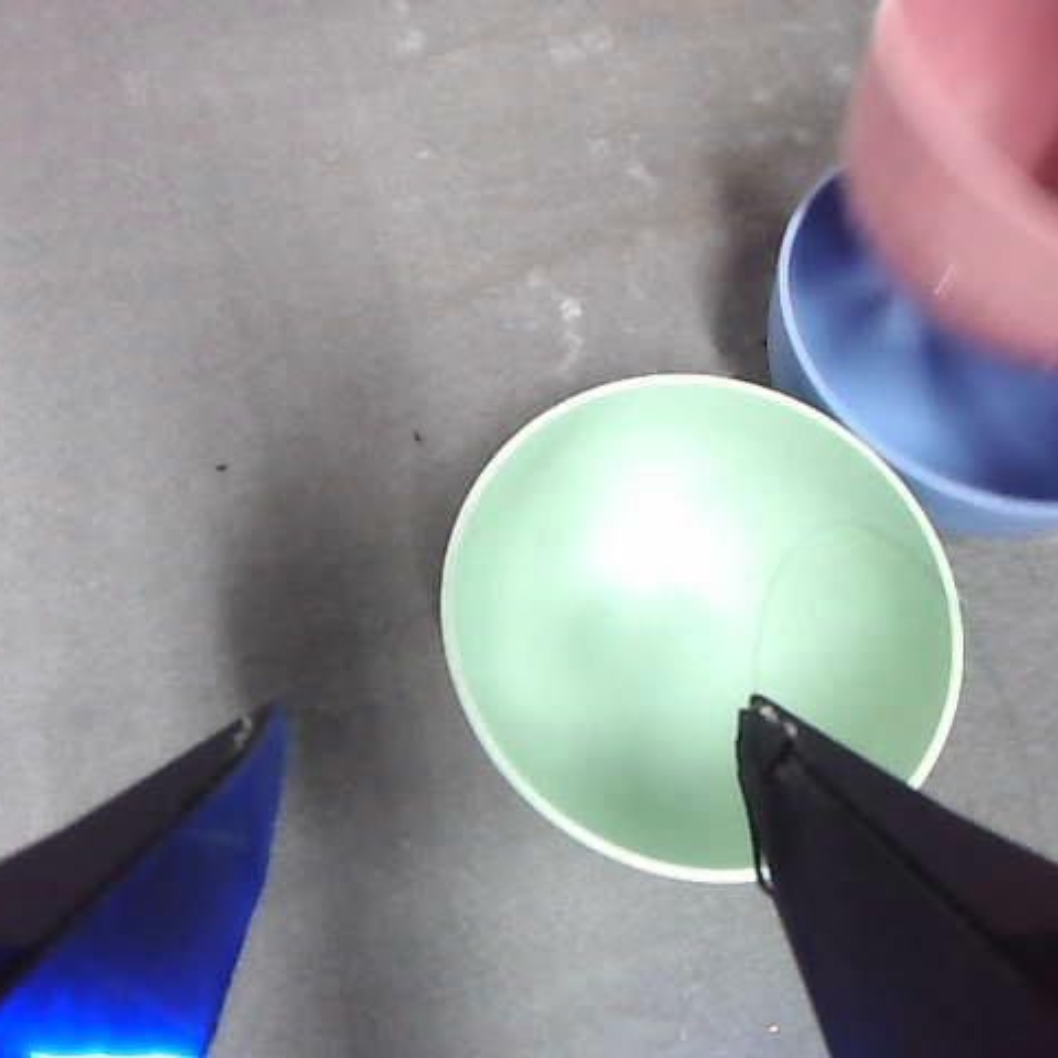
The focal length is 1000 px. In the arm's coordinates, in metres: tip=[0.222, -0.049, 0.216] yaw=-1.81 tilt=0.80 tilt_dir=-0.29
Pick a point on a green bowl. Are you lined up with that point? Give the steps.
Green bowl: pixel (697, 618)
Spot straight below the gripper: (487, 896)
Offset right in the image ≈ 0.074 m
Offset up in the image ≈ 0.092 m
Image right, in the arm's axes = (cos(yaw), sin(yaw)) = (cos(-1.81), sin(-1.81)) = (-0.237, -0.972)
Image up, in the arm's axes = (-sin(yaw), cos(yaw)) = (0.972, -0.237)
Move = offset right × image right + offset up × image up = 0.074 × (-0.237, -0.972) + 0.092 × (0.972, -0.237) = (0.072, -0.094) m
Goal = tip + move = (0.222, -0.049) + (0.072, -0.094) = (0.294, -0.143) m
Length of the move = √(0.072² + (-0.094)²) = 0.118 m
Lined up (within 0.02 m)? 0.118 ≥ 0.02, so no
